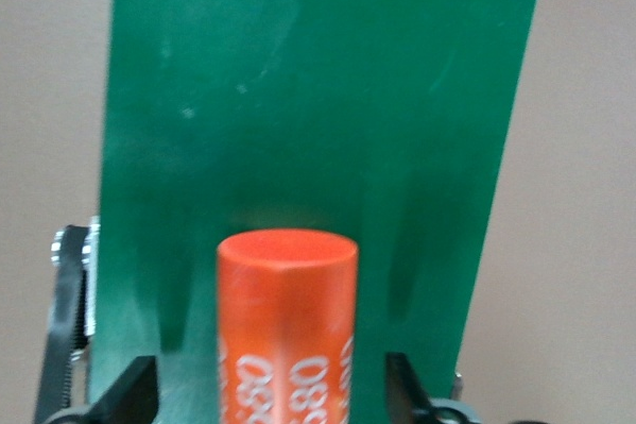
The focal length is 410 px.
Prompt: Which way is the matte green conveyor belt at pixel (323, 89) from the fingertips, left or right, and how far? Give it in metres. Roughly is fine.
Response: 0.02 to the right

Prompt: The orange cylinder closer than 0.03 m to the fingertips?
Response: nope

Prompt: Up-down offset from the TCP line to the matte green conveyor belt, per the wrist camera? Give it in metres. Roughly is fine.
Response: 0.11 up

